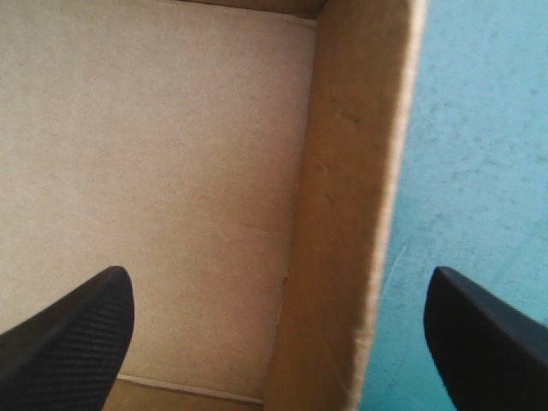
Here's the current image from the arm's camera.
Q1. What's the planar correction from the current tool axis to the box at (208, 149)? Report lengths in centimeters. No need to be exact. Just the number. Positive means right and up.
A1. -3, 2

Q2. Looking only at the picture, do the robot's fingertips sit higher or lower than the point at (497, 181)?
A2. lower

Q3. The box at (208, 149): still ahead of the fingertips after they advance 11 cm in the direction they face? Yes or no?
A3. no

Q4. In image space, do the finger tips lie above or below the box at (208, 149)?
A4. below

